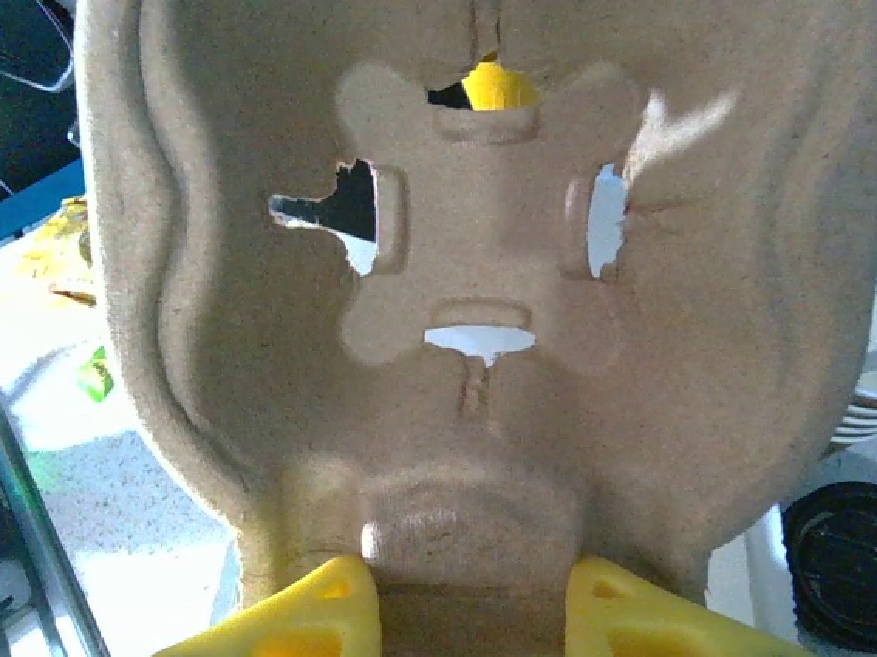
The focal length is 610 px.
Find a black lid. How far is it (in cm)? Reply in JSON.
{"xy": [874, 561], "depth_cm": 33.8}
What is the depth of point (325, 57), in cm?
8.9
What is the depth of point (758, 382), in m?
0.084
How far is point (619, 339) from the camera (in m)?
0.100
